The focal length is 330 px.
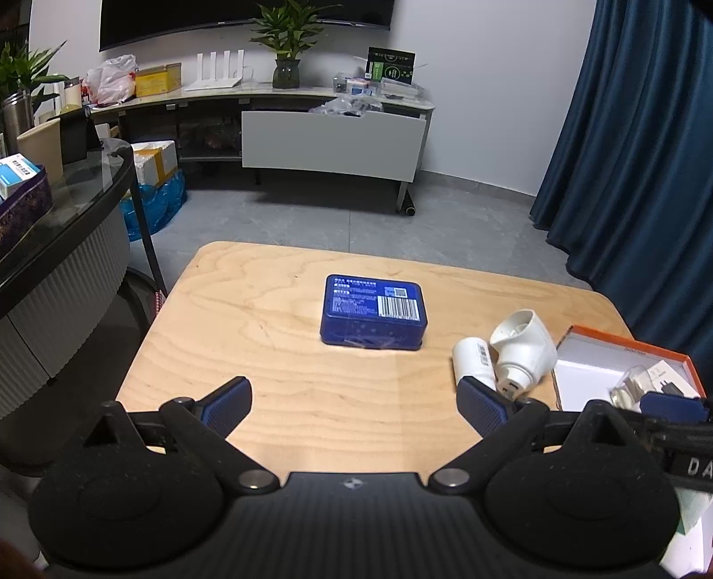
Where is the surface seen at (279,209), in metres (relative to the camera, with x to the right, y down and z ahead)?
(-0.279, -0.345, 1.159)

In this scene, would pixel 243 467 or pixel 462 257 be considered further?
pixel 462 257

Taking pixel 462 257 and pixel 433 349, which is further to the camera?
pixel 462 257

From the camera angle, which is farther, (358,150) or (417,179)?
(417,179)

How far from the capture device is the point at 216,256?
1.109 ft

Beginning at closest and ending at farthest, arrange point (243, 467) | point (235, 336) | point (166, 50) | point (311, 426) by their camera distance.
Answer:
point (243, 467) < point (311, 426) < point (235, 336) < point (166, 50)

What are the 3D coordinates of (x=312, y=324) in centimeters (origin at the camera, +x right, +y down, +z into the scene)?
(-3.8, 1.8, 28.5)

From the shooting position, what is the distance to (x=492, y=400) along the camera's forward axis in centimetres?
10.6

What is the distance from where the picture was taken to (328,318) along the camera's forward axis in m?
0.255

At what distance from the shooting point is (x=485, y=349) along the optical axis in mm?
247

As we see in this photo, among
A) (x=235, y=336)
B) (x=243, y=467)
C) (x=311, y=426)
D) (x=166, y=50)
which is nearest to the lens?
(x=243, y=467)

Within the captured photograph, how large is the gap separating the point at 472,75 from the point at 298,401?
1484 mm

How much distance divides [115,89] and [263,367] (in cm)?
138.4

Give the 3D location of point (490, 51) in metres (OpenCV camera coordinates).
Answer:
(0.572, -1.076, 1.018)

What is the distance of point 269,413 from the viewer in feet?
0.715

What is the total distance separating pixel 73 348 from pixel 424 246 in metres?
1.024

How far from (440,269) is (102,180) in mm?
483

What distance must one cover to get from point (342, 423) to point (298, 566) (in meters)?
0.187

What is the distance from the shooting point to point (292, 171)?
4.624 feet

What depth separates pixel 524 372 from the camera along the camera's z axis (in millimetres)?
232

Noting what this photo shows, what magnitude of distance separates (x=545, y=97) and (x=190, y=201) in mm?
1613

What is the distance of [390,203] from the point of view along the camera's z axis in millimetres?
1303

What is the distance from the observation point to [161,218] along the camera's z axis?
3.239 ft
